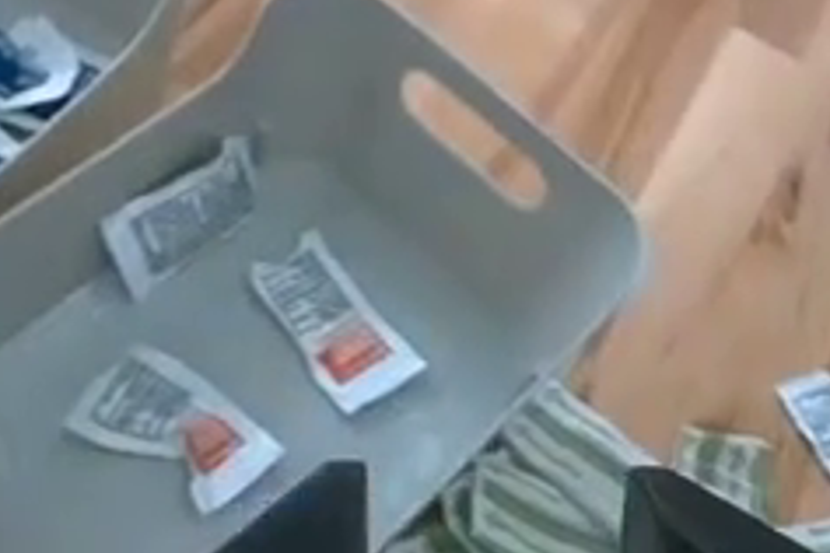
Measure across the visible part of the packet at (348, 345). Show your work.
True size: about 5.6 cm
Opposite edges: (281, 264), (388, 393)
Apparent size = sqrt((388 - 281)^2 + (393 - 264)^2) = 168 px
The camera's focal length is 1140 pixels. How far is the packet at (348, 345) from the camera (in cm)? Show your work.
Depth = focal length * true size / apparent size = 1140 * 5.6 / 168 = 38.0 cm
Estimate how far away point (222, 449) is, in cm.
33.9
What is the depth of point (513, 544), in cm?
34.3
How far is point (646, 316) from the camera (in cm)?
40.4
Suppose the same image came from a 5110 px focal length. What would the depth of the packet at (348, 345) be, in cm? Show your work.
Depth = focal length * true size / apparent size = 5110 * 5.6 / 168 = 170.3 cm
